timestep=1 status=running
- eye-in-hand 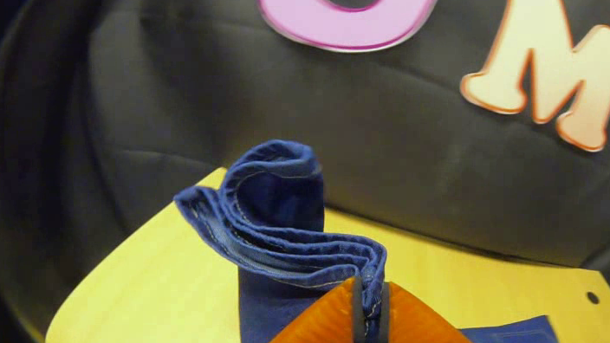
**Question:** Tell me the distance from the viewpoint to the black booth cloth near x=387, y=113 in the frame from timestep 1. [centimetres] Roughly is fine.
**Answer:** 39 cm

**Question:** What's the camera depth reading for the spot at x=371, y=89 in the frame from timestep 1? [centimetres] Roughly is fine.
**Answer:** 38 cm

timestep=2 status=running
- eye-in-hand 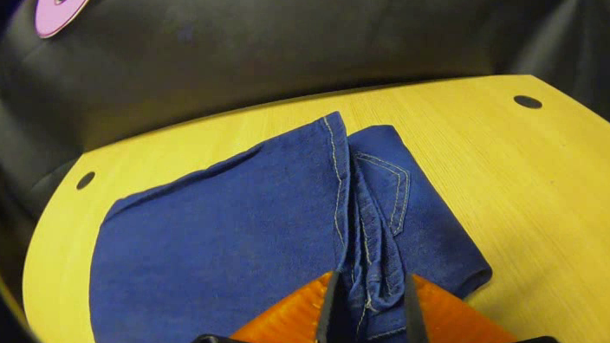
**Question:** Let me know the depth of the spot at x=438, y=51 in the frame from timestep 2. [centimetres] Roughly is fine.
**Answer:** 40 cm

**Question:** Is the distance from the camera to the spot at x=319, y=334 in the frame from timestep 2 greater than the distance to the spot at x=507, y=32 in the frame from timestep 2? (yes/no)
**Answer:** no

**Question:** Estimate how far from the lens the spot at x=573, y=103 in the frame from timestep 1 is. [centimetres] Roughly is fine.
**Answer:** 26 cm

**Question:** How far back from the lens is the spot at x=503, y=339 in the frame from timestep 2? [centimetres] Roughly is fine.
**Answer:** 6 cm

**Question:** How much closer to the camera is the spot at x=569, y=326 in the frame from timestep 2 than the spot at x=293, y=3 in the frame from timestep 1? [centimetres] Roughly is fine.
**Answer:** 23 cm

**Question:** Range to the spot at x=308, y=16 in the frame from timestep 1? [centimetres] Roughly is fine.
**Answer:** 34 cm

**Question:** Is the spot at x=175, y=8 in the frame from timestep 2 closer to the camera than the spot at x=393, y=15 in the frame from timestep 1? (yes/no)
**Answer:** no

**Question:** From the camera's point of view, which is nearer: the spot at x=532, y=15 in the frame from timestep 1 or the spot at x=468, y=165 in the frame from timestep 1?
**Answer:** the spot at x=532, y=15 in the frame from timestep 1

